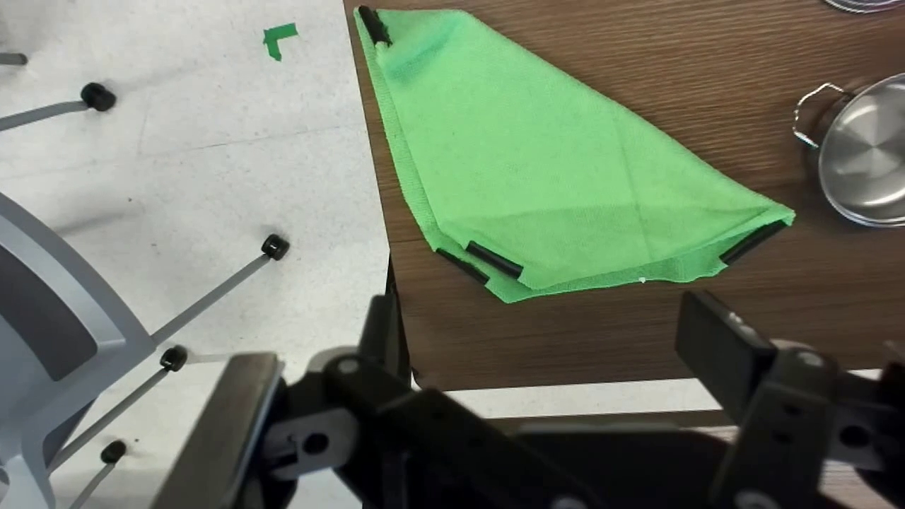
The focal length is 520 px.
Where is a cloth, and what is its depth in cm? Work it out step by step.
Location: (536, 162)
Edge pixels: (475, 277), (591, 88)
Size in the image = √((591 − 475)² + (277 − 88)²) = 222 px
True size ≈ 16.5 cm
Depth = focal length × true size ÷ size in the image = 520 × 16.5 ÷ 222 = 38.6 cm
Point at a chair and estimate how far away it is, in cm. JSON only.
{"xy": [64, 340], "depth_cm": 79.2}
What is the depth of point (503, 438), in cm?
8.4
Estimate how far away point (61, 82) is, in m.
1.17
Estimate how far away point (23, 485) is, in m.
0.61
